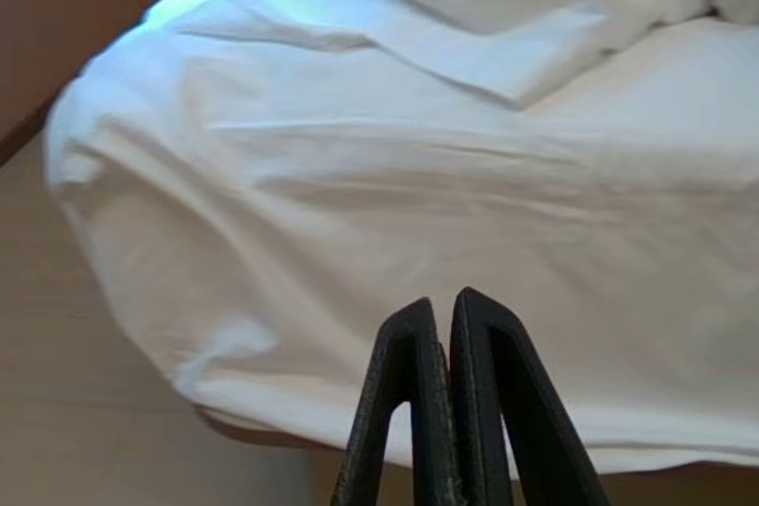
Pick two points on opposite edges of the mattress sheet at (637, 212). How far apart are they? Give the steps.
Actual size ≈ 30.2 cm
Edge pixels: (630, 468), (642, 39)
Size in pixels = √((642 − 630)² + (468 − 39)²) = 429 px
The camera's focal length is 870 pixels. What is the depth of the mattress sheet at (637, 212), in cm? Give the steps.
Distance from the camera = focal length × actual size ÷ size in pixels = 870 × 30.2 ÷ 429 = 61.2 cm
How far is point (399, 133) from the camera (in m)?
0.579
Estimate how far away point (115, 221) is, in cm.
66.7
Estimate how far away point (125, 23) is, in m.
2.215
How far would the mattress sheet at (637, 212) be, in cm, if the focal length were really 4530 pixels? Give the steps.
Distance from the camera = focal length × actual size ÷ size in pixels = 4530 × 30.2 ÷ 429 = 318.9 cm
